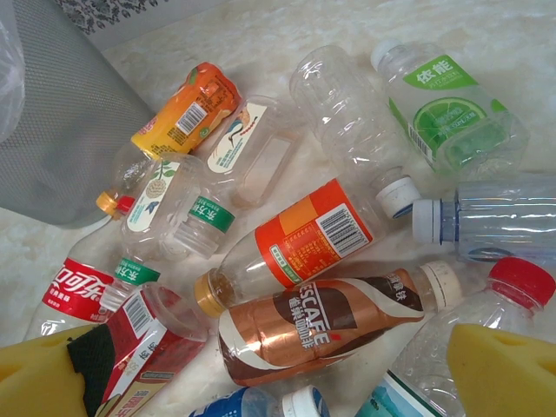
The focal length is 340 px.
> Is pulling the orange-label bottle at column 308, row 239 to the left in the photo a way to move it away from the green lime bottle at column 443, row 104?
yes
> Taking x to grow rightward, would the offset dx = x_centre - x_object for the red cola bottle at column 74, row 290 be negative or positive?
positive
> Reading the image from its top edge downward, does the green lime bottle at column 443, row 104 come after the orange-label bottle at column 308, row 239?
no
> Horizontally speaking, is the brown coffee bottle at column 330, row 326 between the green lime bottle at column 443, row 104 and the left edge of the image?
yes
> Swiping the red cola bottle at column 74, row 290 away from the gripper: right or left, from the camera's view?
left
